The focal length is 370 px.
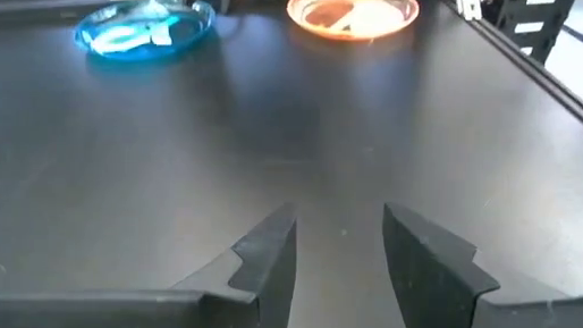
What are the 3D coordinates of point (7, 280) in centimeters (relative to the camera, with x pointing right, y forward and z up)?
(-15.8, 21.1, -6.5)

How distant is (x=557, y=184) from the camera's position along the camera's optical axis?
244mm

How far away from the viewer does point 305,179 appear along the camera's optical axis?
0.257 meters

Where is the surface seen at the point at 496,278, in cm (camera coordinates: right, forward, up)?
(3.5, 6.2, -2.0)

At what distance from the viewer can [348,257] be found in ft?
0.695

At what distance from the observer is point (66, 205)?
0.248m

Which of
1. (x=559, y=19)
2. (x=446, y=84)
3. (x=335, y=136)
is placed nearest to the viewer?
(x=335, y=136)

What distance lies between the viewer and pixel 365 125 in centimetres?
29.7

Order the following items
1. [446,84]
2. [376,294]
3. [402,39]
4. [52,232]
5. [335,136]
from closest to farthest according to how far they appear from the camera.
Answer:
1. [376,294]
2. [52,232]
3. [335,136]
4. [446,84]
5. [402,39]

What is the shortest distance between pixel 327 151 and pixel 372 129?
0.147 ft

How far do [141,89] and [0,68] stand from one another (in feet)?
0.549

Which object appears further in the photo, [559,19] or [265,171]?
[559,19]

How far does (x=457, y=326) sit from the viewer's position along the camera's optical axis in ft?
0.211

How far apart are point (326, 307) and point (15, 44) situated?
0.459 m

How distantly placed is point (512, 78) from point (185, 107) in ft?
1.006

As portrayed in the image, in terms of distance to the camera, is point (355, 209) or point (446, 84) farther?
point (446, 84)

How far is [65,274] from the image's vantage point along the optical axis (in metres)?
0.212

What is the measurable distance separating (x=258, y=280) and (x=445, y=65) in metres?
0.361

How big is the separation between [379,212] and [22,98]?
0.337 meters

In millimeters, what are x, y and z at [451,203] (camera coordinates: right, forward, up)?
(105, 236, -26)

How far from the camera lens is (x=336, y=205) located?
239 millimetres

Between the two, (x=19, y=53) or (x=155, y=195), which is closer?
(x=155, y=195)

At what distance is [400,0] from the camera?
0.444m
